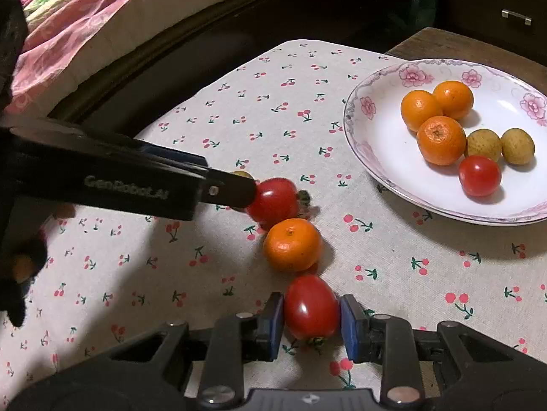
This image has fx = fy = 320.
Operator: Checking: how far is the red tomato from my camera right now, in cm? Answer in a sentence.
Robot: The depth is 14cm.
Operator: To grasp the tangerine, what opening width is needed, in cm? Tell me briefly.
Robot: Best guess: 3cm.
Operator: Quick one: depth of the flowered white plate, in cm? Tell me briefly.
Robot: Approximately 15cm.
